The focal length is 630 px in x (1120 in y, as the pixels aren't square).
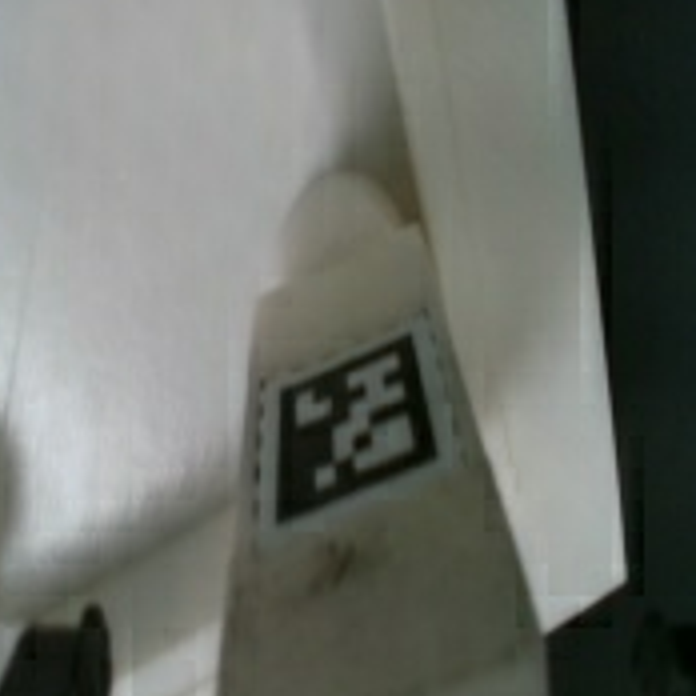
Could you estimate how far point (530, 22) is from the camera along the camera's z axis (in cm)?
10.7

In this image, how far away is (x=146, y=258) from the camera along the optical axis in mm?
138

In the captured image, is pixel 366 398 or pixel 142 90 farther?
pixel 142 90

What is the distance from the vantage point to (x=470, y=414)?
81 mm

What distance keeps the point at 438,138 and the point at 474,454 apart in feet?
0.146

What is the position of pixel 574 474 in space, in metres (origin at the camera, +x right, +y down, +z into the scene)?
(0.046, 0.014, 0.129)

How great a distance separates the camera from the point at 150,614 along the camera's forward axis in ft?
0.471

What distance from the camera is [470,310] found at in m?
0.119

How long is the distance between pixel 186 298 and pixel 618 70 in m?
0.098

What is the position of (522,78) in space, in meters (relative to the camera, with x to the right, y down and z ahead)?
(0.030, -0.026, 0.109)

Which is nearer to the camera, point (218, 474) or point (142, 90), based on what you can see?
point (142, 90)

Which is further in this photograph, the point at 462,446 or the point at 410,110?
the point at 410,110

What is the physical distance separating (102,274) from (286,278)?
0.041m

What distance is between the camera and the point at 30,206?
134 mm

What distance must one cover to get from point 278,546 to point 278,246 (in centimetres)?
7.0

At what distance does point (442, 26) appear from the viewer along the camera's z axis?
10.6 cm

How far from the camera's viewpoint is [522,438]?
0.126 meters

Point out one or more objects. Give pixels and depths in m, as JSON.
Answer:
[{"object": "leg", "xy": [366, 434], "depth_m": 0.084}]
